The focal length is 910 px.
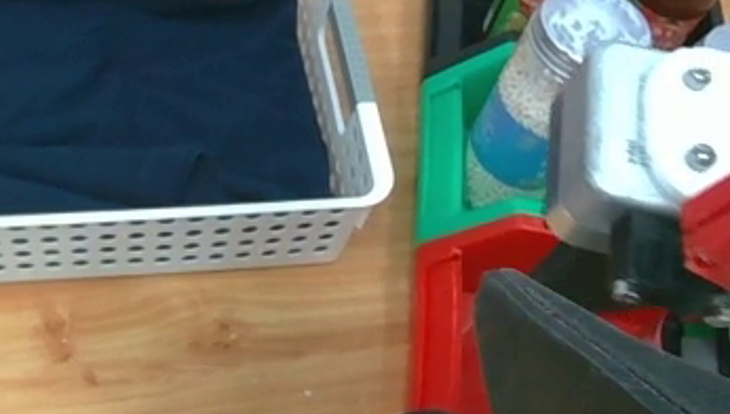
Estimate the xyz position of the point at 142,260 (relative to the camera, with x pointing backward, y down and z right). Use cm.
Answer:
(-49.1, 3.0, -12.3)

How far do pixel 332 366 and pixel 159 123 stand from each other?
166 millimetres

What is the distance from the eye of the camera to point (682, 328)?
226 millimetres

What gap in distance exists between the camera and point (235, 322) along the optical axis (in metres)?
0.509

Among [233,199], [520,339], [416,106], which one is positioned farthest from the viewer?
[416,106]

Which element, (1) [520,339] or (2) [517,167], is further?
(2) [517,167]

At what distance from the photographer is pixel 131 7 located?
20.67 inches

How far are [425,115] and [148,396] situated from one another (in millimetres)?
238

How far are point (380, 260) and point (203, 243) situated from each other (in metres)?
0.117

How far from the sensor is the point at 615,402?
4.11 inches

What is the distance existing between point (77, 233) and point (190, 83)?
4.80 inches

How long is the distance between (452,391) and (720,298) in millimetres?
283

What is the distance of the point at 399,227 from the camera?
0.567 metres

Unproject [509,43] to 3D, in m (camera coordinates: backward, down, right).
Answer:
(-0.556, -0.098, 0.083)

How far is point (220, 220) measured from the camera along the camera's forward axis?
462 millimetres

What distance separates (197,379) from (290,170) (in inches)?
4.94

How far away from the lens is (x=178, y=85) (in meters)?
0.519

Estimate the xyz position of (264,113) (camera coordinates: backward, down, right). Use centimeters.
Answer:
(-52.5, -5.5, -6.0)

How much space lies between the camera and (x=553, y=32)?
1.524 feet

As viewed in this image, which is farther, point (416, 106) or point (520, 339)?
point (416, 106)

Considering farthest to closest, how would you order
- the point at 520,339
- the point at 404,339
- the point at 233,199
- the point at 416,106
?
the point at 416,106, the point at 404,339, the point at 233,199, the point at 520,339

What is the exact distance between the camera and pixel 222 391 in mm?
487

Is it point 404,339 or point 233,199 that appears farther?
point 404,339
